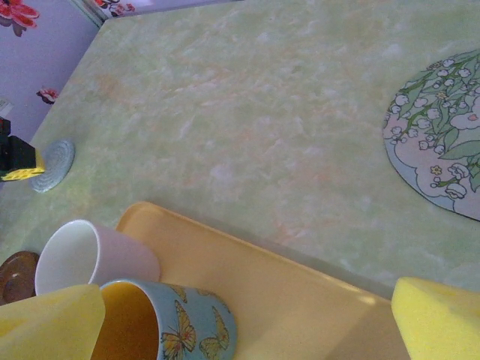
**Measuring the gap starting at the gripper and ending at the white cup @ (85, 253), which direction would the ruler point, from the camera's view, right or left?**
left

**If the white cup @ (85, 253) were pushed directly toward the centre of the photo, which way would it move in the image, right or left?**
right

